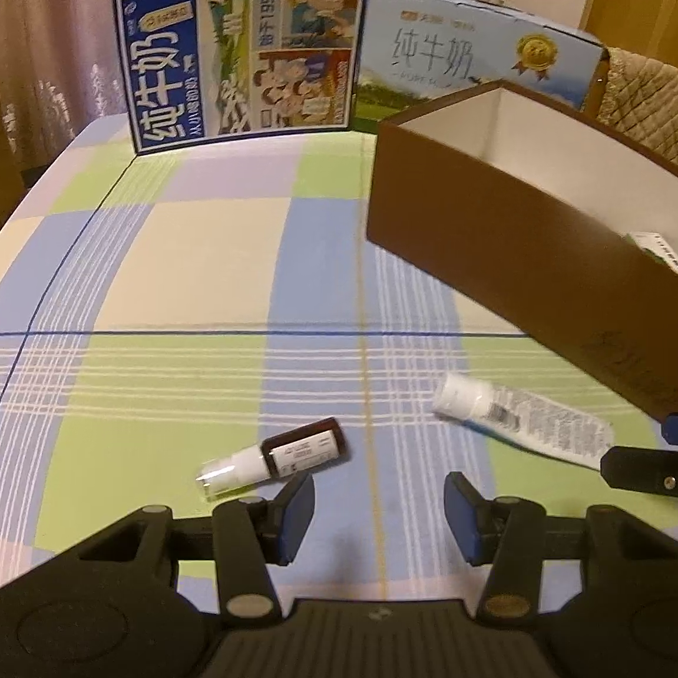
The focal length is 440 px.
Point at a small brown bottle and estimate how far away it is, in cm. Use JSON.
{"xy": [304, 447], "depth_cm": 23.8}
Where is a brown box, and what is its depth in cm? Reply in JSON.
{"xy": [503, 192], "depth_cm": 26.8}
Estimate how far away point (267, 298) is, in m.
0.329
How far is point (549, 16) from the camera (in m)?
0.532
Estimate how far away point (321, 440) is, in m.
0.242
